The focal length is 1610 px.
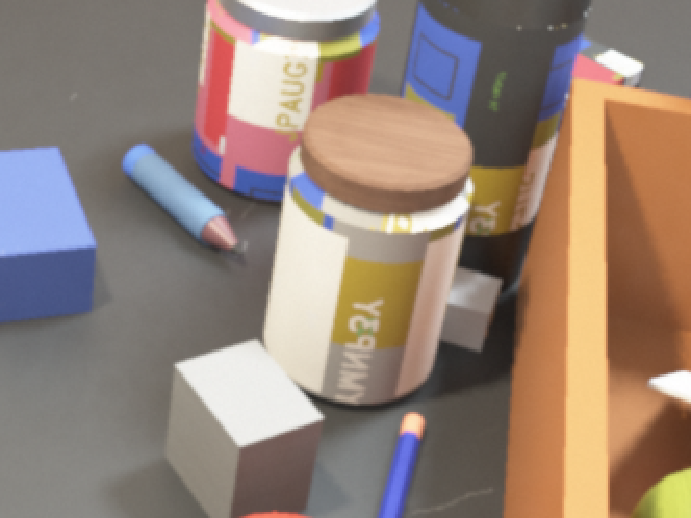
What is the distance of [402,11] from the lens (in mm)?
1009

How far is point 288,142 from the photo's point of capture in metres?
0.794

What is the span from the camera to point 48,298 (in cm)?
71.7

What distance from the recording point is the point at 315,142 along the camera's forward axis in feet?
2.142

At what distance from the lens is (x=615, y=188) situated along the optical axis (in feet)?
2.424

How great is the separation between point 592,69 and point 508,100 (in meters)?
0.106

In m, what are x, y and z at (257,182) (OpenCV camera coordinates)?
(-0.044, -0.039, 0.808)

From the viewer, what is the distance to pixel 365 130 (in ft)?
2.185

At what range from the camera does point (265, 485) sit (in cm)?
62.8

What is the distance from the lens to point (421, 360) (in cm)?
70.3

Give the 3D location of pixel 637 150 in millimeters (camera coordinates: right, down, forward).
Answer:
(131, -49, 726)
